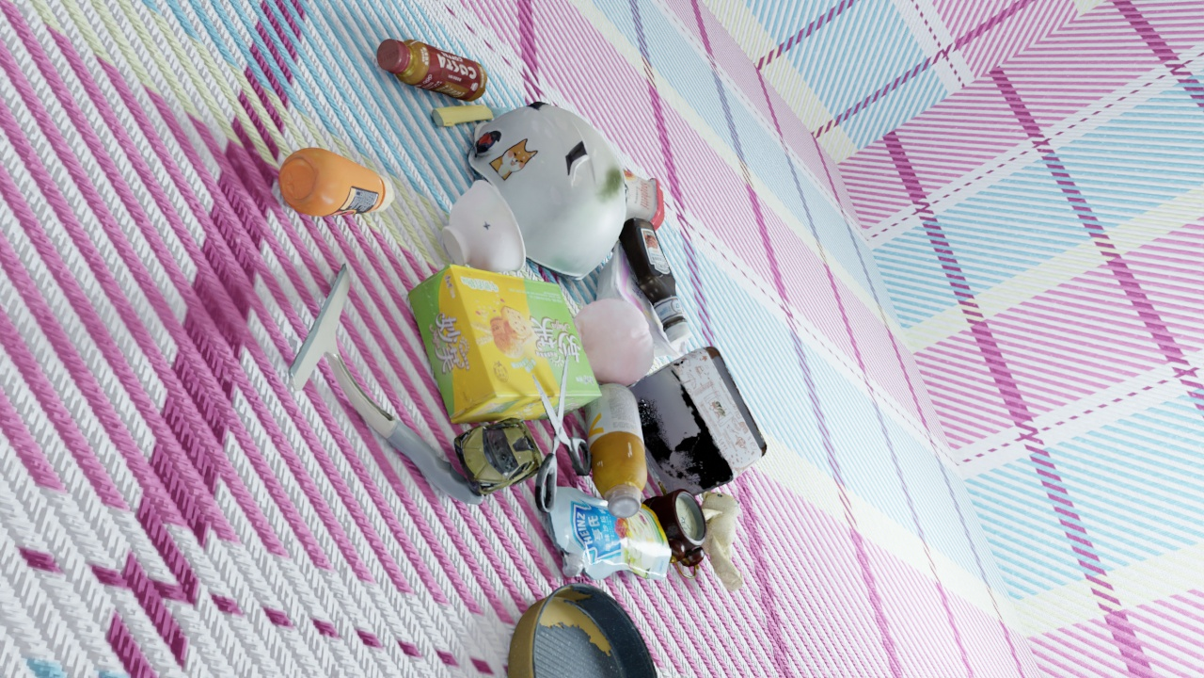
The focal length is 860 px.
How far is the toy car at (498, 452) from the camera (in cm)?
88.5
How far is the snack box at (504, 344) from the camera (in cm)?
98.0
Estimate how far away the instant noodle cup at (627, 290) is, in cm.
131.8
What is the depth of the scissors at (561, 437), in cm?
94.1
